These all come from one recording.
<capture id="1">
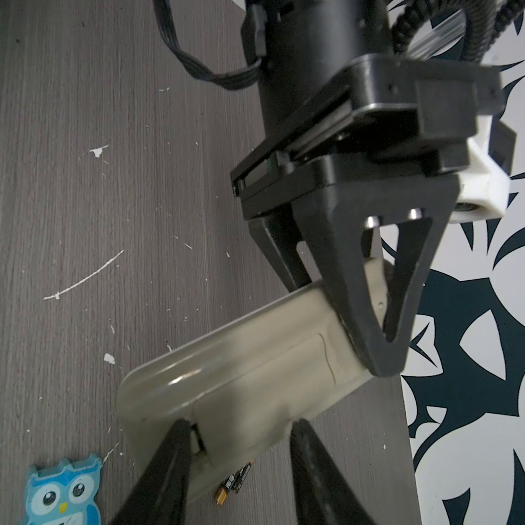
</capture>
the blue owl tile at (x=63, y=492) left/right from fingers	Left by 0.130 m
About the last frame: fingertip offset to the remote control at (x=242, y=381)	Right by 0.001 m, up by 0.007 m, forward by 0.013 m
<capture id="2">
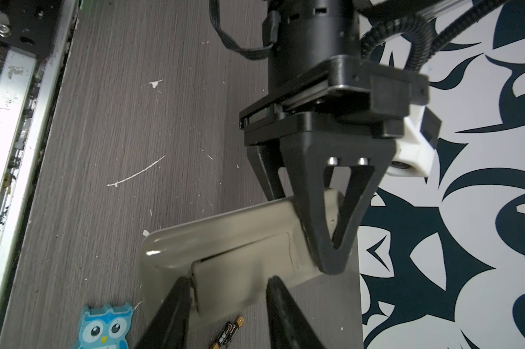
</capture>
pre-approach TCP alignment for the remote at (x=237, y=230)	Right by 0.005 m, up by 0.005 m
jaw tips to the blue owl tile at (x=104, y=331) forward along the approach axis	0.068 m
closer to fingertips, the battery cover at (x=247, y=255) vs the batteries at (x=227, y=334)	The battery cover
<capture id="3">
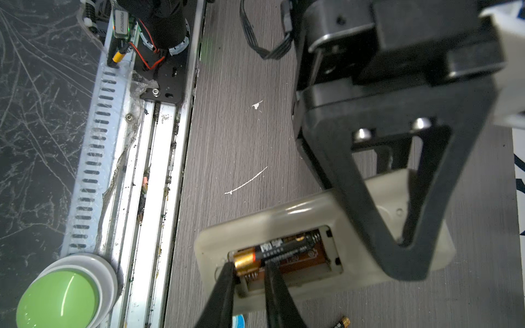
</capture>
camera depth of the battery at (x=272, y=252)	0.096 m
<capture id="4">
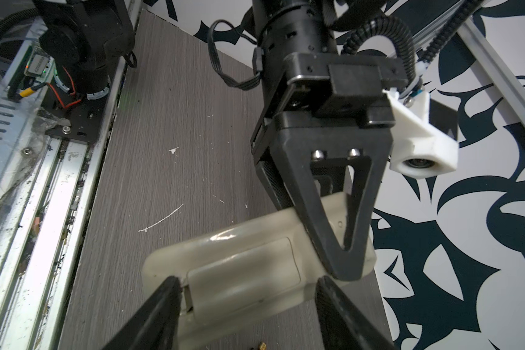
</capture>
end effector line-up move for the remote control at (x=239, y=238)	Left by 0.004 m, up by 0.008 m
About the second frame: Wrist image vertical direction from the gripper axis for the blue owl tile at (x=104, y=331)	Down
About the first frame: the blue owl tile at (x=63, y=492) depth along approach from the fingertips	0.063 m
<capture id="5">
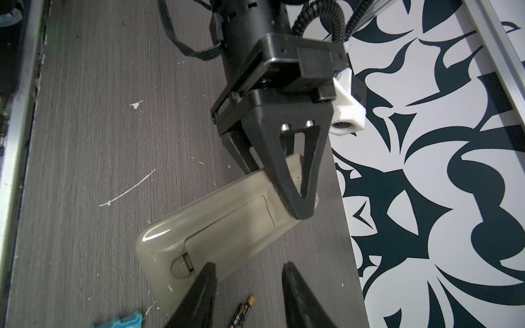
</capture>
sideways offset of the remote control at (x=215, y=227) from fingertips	Left by 0.019 m
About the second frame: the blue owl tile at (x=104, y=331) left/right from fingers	Left by 0.125 m
